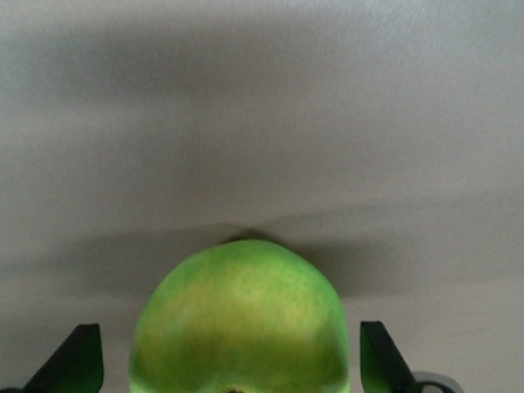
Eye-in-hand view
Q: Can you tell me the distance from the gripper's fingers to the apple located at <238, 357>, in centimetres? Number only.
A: 3.1
